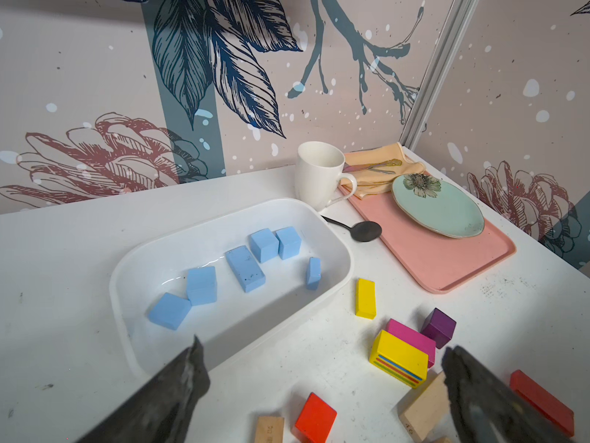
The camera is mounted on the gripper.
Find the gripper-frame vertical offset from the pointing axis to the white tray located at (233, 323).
down: 151mm

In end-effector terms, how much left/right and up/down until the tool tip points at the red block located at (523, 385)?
right: 241mm / down: 213mm

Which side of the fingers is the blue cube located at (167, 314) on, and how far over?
left: 170mm

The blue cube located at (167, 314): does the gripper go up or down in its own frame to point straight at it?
down

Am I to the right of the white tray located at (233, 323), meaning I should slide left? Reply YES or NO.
YES

